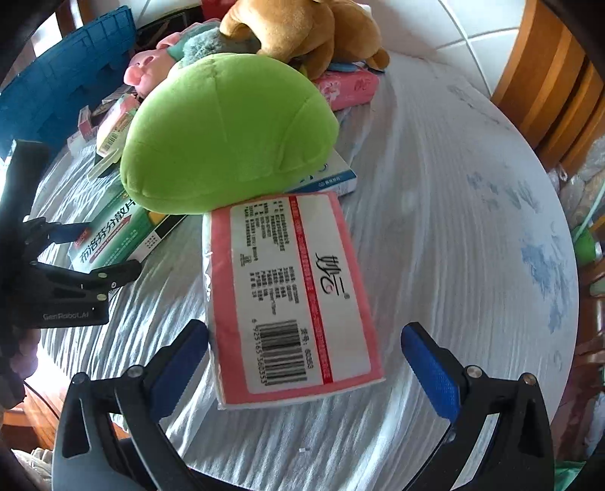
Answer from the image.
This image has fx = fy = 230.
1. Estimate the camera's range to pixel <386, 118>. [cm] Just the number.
25.3
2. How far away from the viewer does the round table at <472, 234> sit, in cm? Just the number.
18.3
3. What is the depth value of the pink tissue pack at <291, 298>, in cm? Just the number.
11.1
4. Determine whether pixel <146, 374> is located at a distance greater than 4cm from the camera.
Yes.
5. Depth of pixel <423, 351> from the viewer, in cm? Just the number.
8.3
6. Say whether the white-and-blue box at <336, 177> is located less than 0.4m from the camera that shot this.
Yes.
